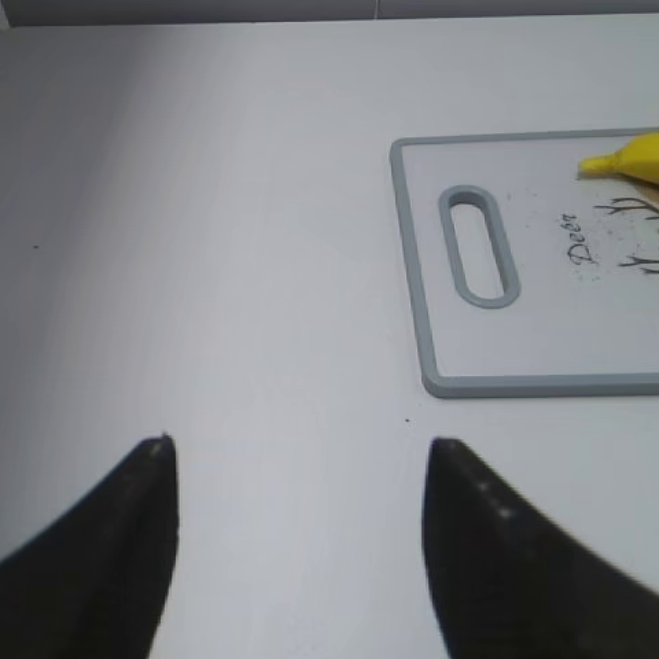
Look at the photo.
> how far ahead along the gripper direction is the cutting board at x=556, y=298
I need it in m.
0.295 metres
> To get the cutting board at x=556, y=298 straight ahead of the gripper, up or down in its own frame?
Down
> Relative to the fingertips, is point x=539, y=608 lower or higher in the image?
Lower
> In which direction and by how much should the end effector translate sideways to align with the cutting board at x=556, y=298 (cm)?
Right by 16.2 centimetres
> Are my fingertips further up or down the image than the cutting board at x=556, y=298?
Down
